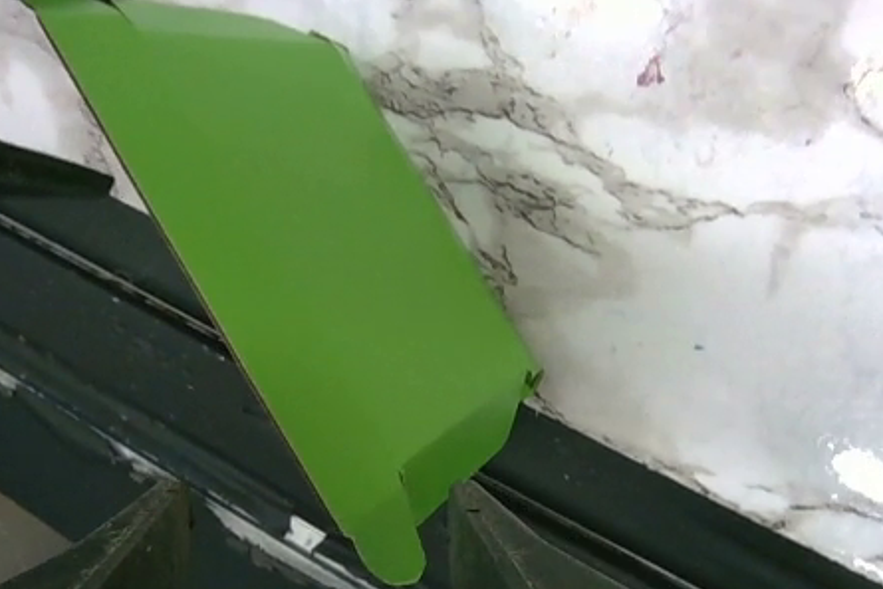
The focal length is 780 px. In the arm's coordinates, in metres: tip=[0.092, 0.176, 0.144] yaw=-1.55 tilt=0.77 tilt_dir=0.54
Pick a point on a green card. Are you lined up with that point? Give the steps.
Green card: at (372, 338)
Where the gripper would land if it went straight down: (348, 474)
Gap right in the picture ≈ -0.010 m (measured parallel to the ground, though from here the point appears right of the landing spot)
Gap up in the picture ≈ 0.023 m
Picture right, in the arm's axes = (cos(yaw), sin(yaw)) = (cos(-1.55), sin(-1.55)) = (0.021, -1.000)
Picture up, in the arm's axes = (-sin(yaw), cos(yaw)) = (1.000, 0.021)
Move = gap right · picture right + gap up · picture up = -0.010 · (0.021, -1.000) + 0.023 · (1.000, 0.021) = (0.023, 0.010) m
New position = tip + move = (0.092, 0.176) + (0.023, 0.010) = (0.115, 0.186) m
Distance to move = √(0.023² + 0.010²) = 0.025 m
Lined up (within 0.02 m)? 0.025 ≥ 0.02, so no
